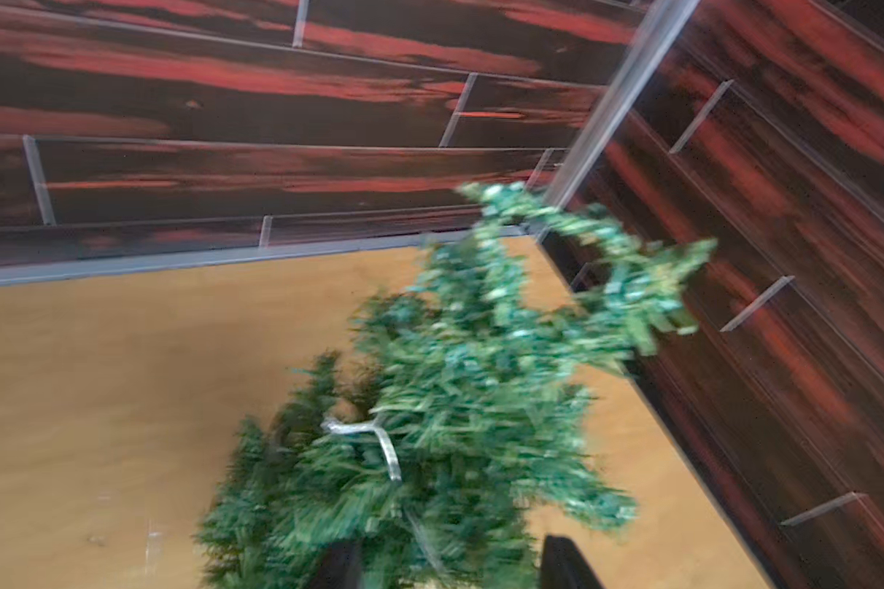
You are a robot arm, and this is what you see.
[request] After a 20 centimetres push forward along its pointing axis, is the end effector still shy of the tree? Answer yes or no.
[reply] No.
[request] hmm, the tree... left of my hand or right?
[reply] Right.
